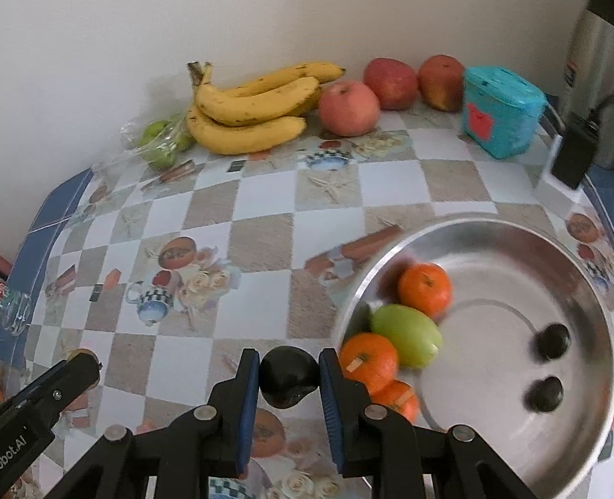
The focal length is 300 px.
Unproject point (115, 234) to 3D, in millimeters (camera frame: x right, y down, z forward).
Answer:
(-268, -28, 350)

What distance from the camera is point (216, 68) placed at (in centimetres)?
38.8

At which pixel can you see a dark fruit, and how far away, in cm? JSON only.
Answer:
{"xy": [289, 376], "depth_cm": 11.0}

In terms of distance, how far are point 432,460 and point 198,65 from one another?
0.465 m

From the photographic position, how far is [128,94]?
0.414 meters

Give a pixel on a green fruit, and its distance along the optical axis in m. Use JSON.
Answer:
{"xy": [407, 334], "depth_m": 0.173}

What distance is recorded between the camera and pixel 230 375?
0.216m

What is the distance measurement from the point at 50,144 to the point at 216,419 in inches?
30.34

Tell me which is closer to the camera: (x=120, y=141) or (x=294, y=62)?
(x=294, y=62)

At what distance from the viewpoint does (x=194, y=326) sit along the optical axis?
24.8 centimetres

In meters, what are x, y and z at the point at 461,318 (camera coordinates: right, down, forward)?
(0.120, 0.050, 0.200)

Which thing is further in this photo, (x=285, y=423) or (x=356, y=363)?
(x=285, y=423)

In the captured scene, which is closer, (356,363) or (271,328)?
(356,363)

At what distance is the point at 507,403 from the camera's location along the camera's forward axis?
156mm

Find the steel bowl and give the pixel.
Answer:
(589,290)

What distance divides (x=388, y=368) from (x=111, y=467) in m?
0.146

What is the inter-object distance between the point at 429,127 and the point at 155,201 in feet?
1.219

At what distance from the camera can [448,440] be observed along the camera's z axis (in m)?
0.064

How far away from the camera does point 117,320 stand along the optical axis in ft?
0.900

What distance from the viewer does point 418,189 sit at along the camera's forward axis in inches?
10.76
